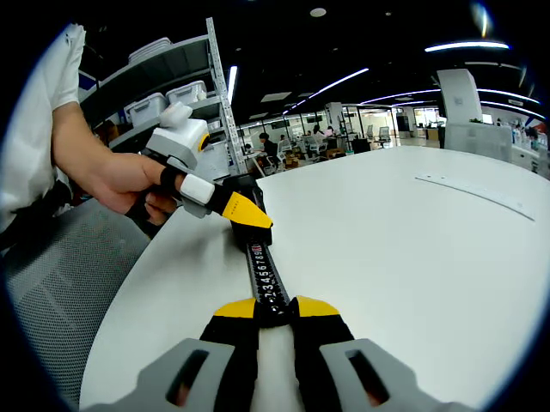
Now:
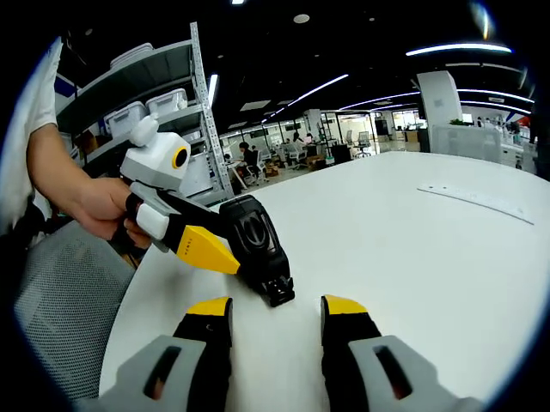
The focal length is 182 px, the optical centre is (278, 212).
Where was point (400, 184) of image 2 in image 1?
[401, 174]
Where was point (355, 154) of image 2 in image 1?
[375, 149]
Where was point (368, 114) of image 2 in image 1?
[389, 109]
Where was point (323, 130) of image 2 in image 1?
[344, 123]
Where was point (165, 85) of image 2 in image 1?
[183, 77]
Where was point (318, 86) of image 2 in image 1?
[339, 79]
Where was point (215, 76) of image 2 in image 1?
[234, 68]
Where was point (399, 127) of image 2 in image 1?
[420, 124]
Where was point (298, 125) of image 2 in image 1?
[320, 118]
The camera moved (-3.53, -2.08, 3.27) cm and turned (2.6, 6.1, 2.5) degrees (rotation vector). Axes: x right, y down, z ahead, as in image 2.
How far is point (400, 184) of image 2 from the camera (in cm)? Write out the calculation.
Same point in image 1: (401, 174)
Lens distortion: too large to triangulate
Depth by eye ≈ 34.1 cm
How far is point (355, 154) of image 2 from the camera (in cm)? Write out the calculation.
Same point in image 1: (375, 149)
Lens distortion: too large to triangulate
Depth by eye ≈ 460.2 cm
